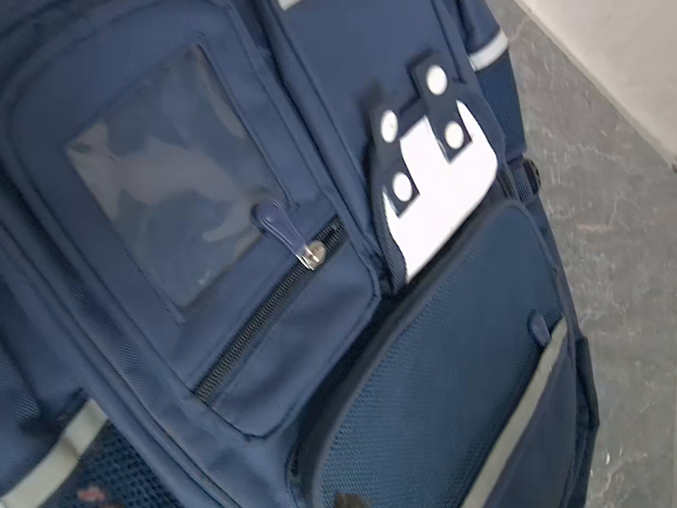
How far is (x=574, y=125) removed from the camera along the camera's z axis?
1.850ft

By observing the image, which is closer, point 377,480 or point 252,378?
point 252,378

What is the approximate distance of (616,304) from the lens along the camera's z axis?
23.60 inches

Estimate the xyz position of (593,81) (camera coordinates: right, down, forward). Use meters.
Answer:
(0.286, -0.186, 0.616)

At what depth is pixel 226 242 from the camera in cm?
18.3

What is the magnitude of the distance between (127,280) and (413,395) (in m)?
0.155

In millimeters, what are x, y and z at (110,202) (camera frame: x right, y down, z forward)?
(-85, -18, 151)

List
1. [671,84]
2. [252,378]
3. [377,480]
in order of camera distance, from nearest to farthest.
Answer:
[252,378]
[377,480]
[671,84]

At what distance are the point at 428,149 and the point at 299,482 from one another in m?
0.182

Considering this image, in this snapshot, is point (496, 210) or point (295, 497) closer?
point (295, 497)

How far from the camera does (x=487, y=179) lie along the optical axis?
0.309 metres

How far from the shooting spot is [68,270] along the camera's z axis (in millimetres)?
140

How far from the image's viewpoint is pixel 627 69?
627 mm

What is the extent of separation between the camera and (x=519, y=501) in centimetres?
27.5

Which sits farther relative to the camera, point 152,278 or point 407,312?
point 407,312

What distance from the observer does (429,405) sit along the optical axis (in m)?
0.247

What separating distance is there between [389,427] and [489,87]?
9.24 inches

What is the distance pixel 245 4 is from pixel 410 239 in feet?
0.451

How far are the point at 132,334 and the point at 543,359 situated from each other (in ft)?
0.868

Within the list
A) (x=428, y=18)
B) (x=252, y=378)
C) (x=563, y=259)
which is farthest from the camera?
(x=563, y=259)

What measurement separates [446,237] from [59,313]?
21.3 centimetres

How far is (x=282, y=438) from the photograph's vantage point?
191mm

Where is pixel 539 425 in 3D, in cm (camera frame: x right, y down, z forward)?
(11.7, 9.9, 29.8)
